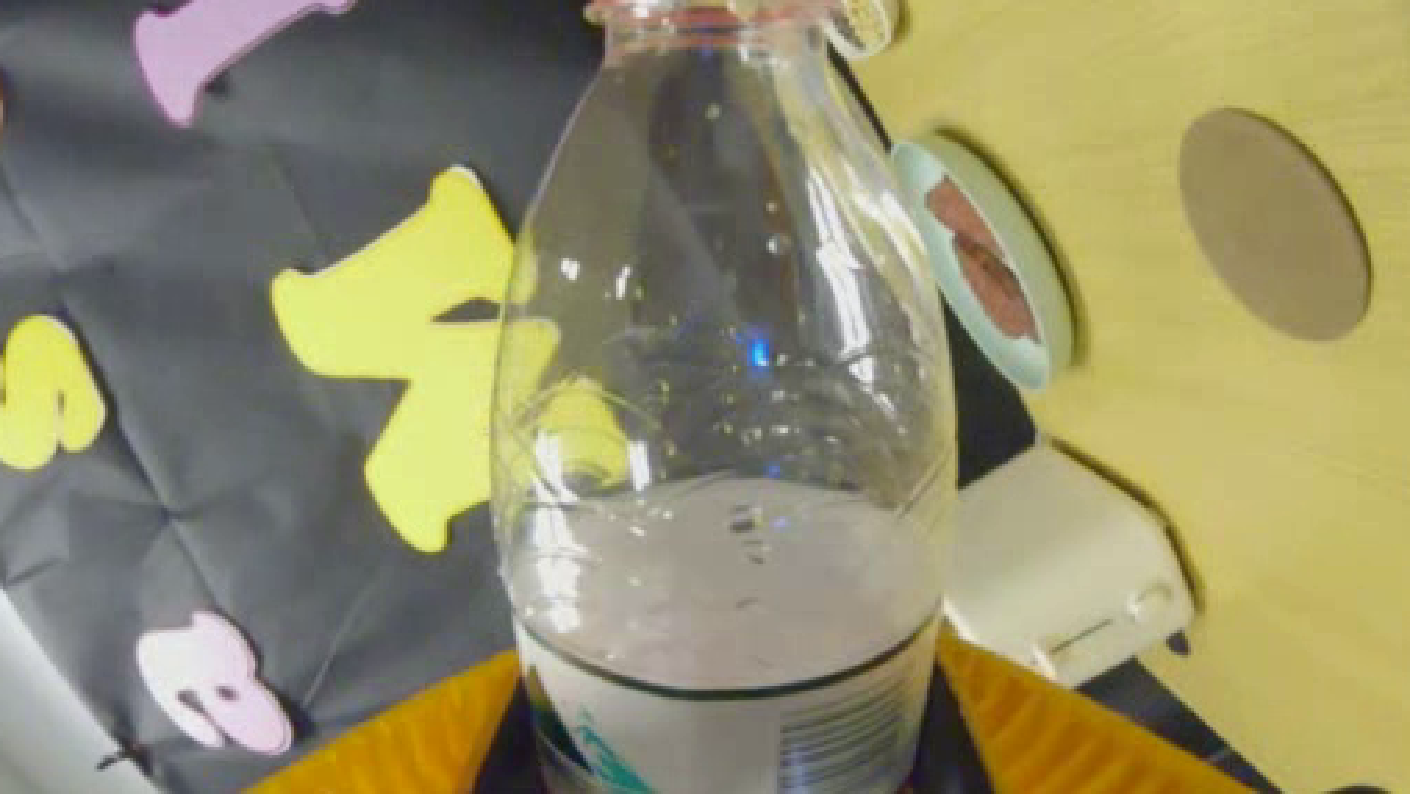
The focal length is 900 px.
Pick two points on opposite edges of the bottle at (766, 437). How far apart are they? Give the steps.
True span: about 5.5 cm
Endpoints: (492, 437), (953, 437)
Span in pixels = 953 - 492 = 461 px
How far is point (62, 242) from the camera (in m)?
0.80
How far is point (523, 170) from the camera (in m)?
0.80
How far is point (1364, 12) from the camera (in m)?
0.19
